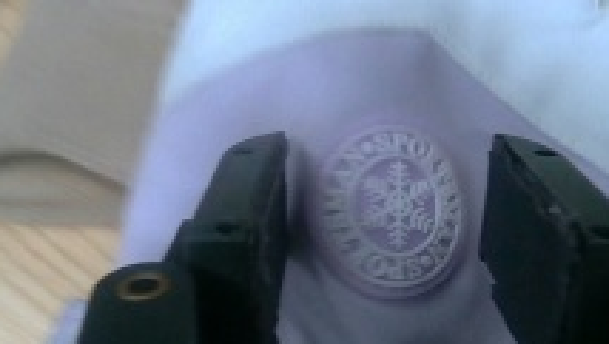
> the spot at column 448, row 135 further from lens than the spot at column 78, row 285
Nope
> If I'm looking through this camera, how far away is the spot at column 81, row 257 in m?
Approx. 0.150 m
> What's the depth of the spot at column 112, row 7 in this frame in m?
Approx. 0.168 m
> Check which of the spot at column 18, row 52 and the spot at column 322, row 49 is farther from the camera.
The spot at column 18, row 52
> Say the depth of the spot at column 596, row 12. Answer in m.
Approx. 0.107 m
